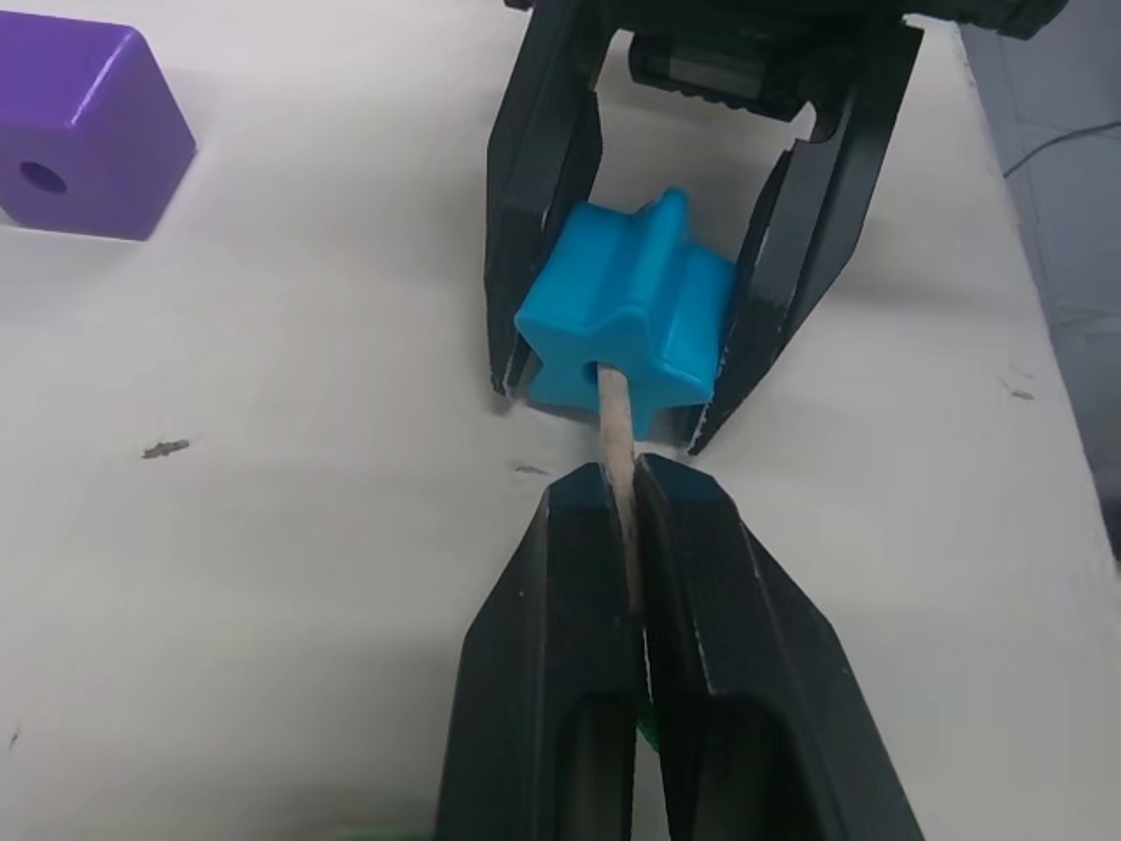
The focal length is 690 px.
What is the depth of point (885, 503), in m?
0.120
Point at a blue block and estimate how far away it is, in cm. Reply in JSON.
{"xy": [627, 296], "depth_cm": 10.0}
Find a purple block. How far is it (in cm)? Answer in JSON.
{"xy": [95, 135], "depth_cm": 12.1}
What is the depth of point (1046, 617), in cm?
11.2
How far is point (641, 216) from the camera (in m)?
0.116
